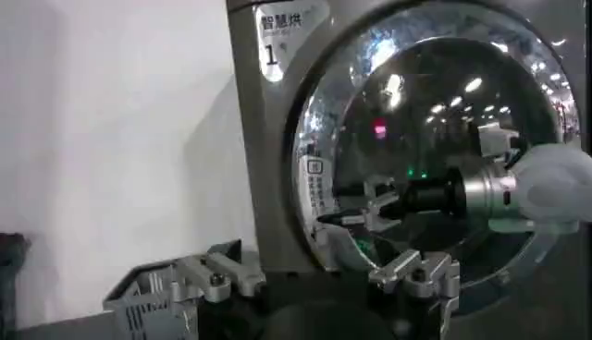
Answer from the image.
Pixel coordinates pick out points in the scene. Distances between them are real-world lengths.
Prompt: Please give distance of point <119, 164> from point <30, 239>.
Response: ~16.0 in

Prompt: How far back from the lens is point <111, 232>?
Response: ~40.6 in

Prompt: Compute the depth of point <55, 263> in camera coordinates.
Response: ~40.9 in

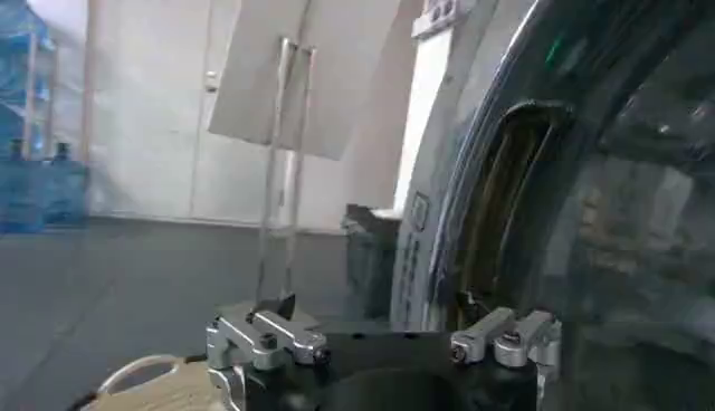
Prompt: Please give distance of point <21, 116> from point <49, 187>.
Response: ~22.3 in

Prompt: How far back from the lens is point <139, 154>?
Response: ~135.8 in

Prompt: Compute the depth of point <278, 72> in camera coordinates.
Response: ~52.2 in

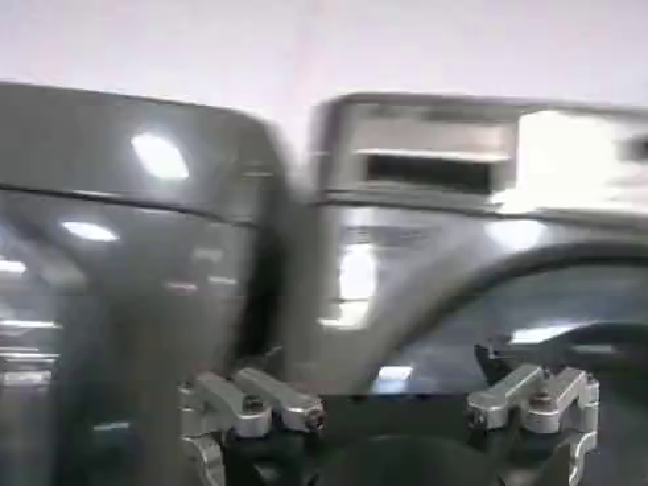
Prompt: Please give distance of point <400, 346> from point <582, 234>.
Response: ~7.9 in

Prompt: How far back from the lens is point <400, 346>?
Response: ~14.7 in

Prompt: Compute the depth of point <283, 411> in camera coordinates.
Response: ~5.5 in

